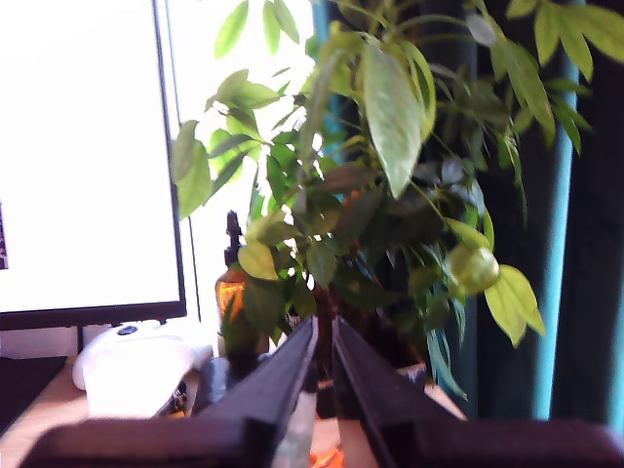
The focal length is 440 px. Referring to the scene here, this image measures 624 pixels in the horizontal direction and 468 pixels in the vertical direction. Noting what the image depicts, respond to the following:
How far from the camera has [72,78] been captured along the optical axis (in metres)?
0.40

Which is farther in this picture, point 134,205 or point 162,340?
point 162,340

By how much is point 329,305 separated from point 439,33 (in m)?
0.33

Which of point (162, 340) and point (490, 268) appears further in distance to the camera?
point (162, 340)

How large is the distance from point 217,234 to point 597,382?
572 millimetres

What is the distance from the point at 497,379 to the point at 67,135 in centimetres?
60.7

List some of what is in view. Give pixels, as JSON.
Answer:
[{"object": "plant", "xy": [390, 175]}]

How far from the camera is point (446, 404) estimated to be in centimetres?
46.3

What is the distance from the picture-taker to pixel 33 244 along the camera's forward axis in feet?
1.35

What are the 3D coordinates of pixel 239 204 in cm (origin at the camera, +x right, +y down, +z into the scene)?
(-9.6, -3.7, 54.4)

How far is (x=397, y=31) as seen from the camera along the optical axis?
1.549 feet

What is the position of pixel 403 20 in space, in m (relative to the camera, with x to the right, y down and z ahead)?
(0.093, -0.234, 0.488)

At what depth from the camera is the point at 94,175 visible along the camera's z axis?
16.12 inches

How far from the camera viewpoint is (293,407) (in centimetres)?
8.6

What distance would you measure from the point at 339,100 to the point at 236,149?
13.8 cm

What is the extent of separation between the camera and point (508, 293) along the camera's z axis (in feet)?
1.23

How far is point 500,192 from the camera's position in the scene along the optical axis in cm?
55.9

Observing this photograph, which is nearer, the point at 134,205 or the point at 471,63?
the point at 134,205
